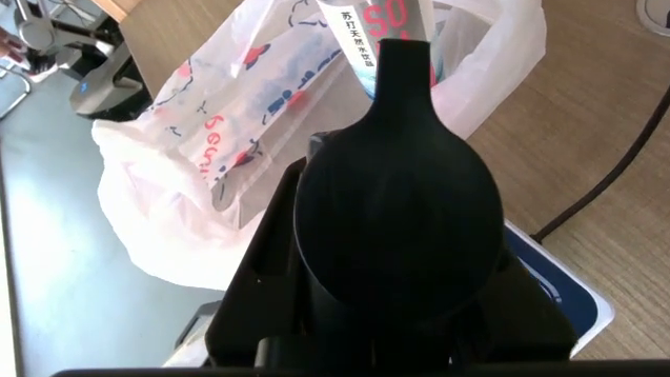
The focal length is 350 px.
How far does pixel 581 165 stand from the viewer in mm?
235

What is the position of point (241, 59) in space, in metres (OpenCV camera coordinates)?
(-0.081, -0.112, 0.296)

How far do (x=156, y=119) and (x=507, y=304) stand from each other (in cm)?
29.5

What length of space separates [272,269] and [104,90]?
157.0 centimetres

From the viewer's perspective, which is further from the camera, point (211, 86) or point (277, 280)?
point (211, 86)

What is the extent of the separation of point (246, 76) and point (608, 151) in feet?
0.932

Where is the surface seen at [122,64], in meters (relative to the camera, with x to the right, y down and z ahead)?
(-0.826, -0.482, 1.319)

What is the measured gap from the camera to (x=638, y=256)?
20.8 cm

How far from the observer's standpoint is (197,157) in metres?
0.297

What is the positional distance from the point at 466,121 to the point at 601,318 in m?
0.138

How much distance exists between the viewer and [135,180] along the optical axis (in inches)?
9.75

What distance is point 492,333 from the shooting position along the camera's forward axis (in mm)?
70

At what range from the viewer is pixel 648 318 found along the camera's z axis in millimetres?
197

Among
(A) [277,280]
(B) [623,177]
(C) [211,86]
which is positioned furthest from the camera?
(C) [211,86]

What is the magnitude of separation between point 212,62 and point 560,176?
285 mm

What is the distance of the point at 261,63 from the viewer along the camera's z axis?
1.002 feet

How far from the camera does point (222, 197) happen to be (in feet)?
1.118

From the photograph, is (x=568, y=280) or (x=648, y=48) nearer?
(x=568, y=280)

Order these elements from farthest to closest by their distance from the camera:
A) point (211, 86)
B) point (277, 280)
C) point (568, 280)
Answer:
point (211, 86) → point (568, 280) → point (277, 280)

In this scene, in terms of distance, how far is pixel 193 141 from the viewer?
295 mm

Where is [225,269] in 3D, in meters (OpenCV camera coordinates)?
(-0.083, 0.061, 0.260)

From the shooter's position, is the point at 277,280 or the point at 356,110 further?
the point at 356,110

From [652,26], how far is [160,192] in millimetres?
373
